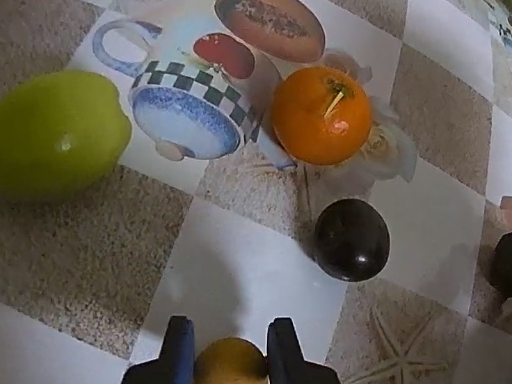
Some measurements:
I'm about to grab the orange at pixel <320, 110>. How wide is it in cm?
It's about 3.7 centimeters across.
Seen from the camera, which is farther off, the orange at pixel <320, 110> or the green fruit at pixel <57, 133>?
The orange is the farther one.
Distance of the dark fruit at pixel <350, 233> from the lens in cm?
The depth is 14.0 centimeters.
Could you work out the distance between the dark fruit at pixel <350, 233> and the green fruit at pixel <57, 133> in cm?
About 9.8 centimeters.
